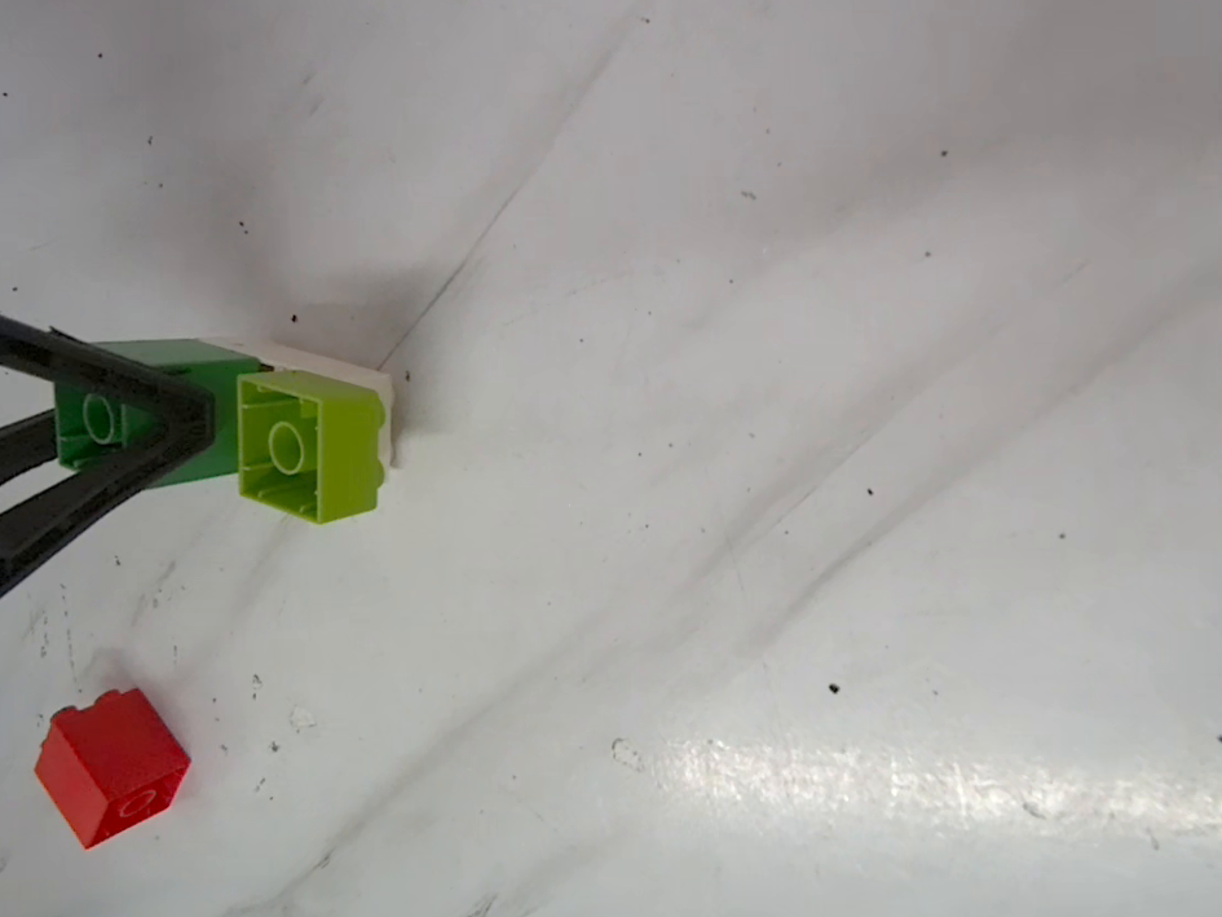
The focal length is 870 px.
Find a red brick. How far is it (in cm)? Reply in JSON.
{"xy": [113, 767], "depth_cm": 33.0}
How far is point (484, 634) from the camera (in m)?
0.27
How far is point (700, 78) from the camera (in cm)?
20.4
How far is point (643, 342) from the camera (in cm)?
22.3
